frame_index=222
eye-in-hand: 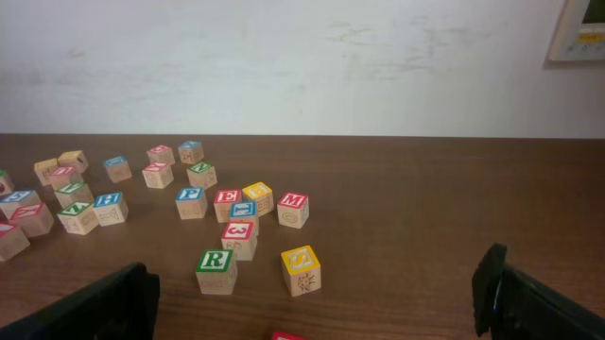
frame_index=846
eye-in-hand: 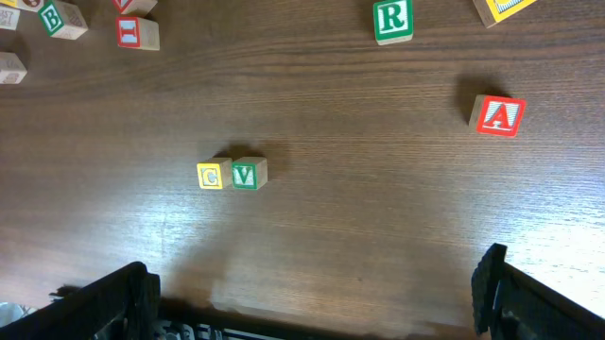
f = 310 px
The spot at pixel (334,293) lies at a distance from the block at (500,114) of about 266 mm.
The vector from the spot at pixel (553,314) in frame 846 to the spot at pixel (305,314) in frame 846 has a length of 373 mm.
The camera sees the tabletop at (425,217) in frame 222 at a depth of 387 mm.
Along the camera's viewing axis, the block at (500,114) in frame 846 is 248 mm out.
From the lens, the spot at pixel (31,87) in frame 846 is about 436 mm away.
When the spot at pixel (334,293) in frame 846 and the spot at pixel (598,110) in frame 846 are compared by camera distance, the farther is the spot at pixel (334,293) in frame 846.
